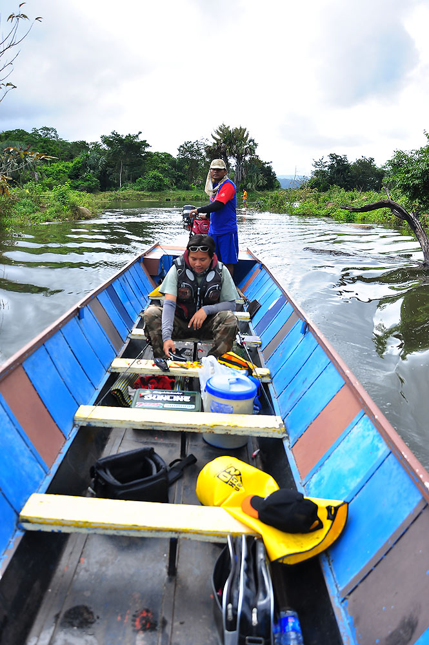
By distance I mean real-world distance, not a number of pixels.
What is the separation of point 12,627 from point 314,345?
249 cm

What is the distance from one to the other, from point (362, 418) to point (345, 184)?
48327 mm

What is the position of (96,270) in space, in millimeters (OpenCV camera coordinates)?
(-3639, -1601, 11469)

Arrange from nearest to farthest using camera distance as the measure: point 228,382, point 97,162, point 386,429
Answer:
point 386,429
point 228,382
point 97,162

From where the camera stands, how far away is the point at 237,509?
193 centimetres

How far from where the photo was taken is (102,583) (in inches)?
76.3

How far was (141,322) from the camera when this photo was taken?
506 centimetres

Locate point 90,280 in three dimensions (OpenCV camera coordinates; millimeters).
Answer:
(-3480, -1187, 10453)

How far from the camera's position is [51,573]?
1.93m

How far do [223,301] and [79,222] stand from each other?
20392mm

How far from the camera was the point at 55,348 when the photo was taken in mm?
2768

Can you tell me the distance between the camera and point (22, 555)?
5.77ft

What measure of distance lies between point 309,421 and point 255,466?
0.61m

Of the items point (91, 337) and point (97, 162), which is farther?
point (97, 162)

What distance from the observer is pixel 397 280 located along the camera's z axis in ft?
34.5

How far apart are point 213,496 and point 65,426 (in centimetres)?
109

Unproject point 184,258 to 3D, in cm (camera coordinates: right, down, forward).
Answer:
(-28, -60, 351)

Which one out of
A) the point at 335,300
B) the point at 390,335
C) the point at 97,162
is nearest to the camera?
the point at 390,335

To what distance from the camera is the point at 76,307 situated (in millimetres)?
3365

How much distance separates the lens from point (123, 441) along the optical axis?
302 cm

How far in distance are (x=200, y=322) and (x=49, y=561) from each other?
212 centimetres

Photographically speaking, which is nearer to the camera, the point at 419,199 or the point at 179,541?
the point at 179,541
